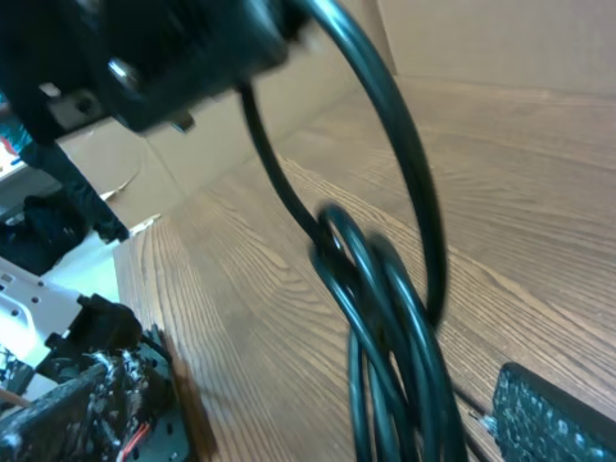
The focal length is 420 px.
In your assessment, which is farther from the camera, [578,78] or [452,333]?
[578,78]

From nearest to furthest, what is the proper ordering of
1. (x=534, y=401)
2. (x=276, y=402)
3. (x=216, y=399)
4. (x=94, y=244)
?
(x=534, y=401)
(x=276, y=402)
(x=216, y=399)
(x=94, y=244)

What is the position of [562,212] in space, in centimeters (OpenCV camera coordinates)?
(30.0, -2.2, 47.8)

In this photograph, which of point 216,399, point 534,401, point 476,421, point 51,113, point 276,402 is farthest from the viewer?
point 216,399

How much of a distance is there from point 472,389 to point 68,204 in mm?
3319

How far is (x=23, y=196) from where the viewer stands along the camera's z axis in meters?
2.996

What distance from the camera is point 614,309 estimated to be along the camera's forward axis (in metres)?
0.365

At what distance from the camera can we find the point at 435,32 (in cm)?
85.7

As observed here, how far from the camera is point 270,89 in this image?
3.244ft

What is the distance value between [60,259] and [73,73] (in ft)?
11.387

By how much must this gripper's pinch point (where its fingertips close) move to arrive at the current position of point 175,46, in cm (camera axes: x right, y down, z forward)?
(-3.8, -8.3, 1.5)

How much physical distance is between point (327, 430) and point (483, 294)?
0.210 metres

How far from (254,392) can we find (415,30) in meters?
0.817

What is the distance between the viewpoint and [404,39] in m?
0.952

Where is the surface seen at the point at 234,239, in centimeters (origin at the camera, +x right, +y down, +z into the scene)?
(-12.9, 1.5, 74.0)

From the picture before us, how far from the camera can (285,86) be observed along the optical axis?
1003mm

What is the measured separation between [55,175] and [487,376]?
2812 mm

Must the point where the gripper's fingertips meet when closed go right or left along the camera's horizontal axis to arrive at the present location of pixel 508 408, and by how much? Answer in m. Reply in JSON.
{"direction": "right", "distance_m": 0.038}

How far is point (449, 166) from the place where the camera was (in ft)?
2.108

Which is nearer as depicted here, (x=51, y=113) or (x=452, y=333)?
(x=51, y=113)

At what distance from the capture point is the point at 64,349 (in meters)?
0.377

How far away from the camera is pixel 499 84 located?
783mm

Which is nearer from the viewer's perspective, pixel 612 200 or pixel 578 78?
pixel 612 200

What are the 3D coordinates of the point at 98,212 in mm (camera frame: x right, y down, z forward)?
(-1424, -127, 2872)

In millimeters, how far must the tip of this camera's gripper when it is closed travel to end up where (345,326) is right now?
395

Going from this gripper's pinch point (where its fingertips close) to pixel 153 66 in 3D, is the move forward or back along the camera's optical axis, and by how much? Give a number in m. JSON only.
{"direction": "forward", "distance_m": 0.022}

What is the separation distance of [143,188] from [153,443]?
0.617 m
